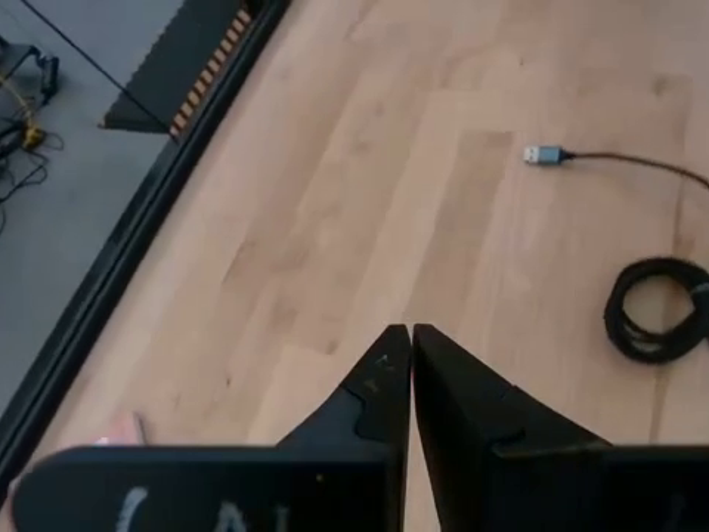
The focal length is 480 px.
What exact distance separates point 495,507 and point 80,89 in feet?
9.025

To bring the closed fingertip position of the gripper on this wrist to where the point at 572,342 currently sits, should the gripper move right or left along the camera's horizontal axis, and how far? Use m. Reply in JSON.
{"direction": "right", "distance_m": 0.148}

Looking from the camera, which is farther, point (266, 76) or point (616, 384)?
point (266, 76)

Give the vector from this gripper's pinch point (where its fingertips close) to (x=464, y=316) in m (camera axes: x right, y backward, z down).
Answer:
(0.075, -0.272, 0.021)

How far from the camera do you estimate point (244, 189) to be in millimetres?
523

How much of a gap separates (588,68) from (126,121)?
2042 mm

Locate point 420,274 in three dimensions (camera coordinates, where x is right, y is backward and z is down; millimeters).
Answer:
(57, -412, 7)

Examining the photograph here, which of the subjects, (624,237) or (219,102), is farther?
(219,102)

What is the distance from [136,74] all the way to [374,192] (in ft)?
6.800

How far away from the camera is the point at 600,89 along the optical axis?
1.459 feet

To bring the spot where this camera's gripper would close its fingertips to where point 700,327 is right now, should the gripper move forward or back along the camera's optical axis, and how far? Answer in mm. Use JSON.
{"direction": "forward", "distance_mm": 198}

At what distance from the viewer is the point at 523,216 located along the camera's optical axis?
1.335 feet

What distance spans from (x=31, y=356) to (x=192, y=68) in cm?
125.3

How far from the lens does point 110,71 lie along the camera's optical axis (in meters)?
2.311

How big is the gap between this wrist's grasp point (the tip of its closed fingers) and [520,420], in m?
0.047

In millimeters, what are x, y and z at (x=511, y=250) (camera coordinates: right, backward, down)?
(131, -395, -13)

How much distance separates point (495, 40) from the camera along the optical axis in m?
0.515

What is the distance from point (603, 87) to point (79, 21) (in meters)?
3.064

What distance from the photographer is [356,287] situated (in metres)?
0.424

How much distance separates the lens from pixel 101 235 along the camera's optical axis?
5.795 feet

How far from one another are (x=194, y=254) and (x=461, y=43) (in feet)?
1.214

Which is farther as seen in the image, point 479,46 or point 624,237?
point 479,46

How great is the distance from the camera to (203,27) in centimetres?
216.7

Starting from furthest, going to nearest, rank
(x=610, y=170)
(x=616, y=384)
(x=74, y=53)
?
(x=74, y=53), (x=610, y=170), (x=616, y=384)

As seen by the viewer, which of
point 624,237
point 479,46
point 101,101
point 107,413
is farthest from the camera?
point 101,101

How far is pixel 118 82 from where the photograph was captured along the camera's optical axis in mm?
2255

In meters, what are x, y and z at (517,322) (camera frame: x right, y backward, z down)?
(0.126, -0.366, 0.044)
